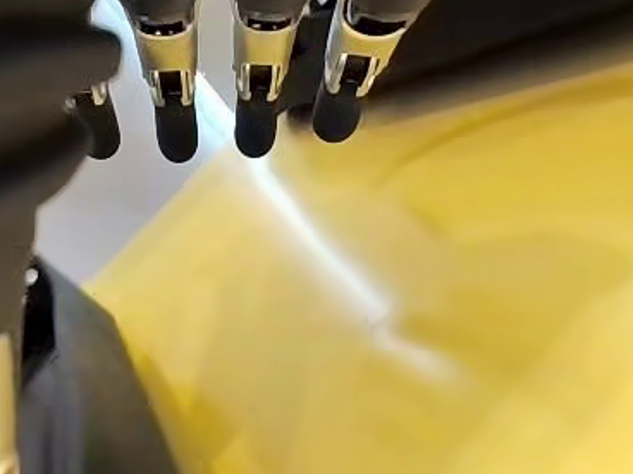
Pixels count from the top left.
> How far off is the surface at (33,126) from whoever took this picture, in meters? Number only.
0.049
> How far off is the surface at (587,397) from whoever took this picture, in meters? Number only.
0.175
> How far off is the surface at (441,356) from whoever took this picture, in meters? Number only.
0.205
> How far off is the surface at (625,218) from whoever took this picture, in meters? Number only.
0.191
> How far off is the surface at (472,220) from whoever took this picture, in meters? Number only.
0.217
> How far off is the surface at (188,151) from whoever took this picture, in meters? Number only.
0.160
